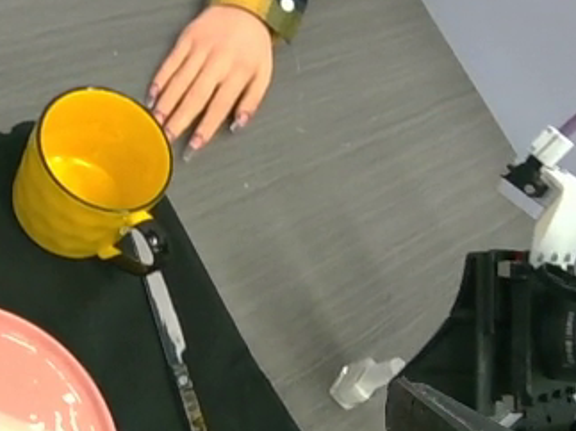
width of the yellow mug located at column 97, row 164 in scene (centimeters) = 9
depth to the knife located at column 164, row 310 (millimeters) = 496
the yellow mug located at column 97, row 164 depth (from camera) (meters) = 0.50
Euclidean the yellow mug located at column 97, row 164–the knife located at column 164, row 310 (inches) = 5
